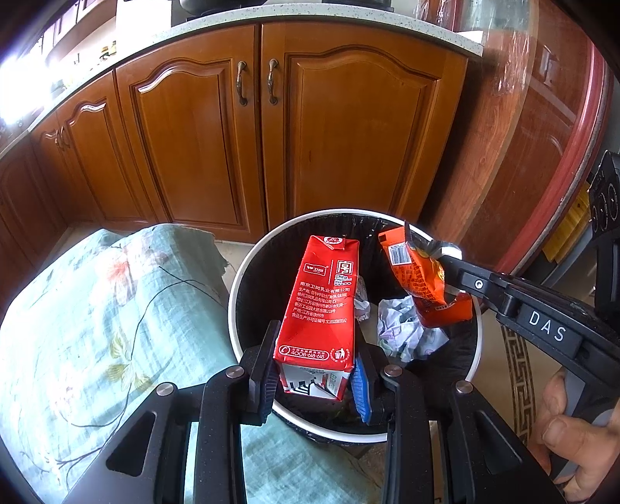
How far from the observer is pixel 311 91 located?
1.388 feet

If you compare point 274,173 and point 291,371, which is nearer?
point 291,371

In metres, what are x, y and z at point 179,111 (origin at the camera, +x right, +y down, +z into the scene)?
(-0.352, -0.403, 0.454)

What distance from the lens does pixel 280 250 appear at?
0.716 feet

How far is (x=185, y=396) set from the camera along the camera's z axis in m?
0.07

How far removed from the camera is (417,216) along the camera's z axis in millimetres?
655

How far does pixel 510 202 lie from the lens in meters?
0.33

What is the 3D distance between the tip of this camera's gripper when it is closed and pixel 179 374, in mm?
109

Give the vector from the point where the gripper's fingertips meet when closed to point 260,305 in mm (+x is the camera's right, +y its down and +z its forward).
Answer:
(-45, 0, 70)

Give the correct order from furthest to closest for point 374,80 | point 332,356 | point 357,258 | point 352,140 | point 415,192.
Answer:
point 415,192
point 352,140
point 374,80
point 357,258
point 332,356

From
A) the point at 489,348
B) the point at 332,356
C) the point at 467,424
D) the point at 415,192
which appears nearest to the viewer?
the point at 467,424

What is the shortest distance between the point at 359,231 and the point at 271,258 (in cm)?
9.5

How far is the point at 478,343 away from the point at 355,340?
0.12 metres

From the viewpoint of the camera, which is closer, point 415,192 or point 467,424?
point 467,424

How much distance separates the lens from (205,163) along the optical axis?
22.94 inches

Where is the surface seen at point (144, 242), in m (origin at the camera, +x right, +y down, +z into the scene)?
(-0.197, -0.026, 0.226)

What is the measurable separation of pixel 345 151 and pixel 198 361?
1.780ft

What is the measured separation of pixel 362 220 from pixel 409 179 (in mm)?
429

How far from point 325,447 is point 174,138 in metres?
0.73

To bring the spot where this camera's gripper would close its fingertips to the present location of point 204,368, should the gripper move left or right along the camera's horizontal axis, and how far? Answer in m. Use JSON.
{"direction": "left", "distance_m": 0.078}

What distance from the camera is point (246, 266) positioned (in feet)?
0.60

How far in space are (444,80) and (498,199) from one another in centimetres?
28.5

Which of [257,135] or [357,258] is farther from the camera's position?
[257,135]

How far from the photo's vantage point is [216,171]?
23.79 inches

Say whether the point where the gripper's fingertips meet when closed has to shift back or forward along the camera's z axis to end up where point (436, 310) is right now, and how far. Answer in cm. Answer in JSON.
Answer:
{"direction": "forward", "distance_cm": 3.2}

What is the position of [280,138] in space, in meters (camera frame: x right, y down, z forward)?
(-0.081, -0.307, 0.521)

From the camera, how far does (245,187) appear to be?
63.9cm
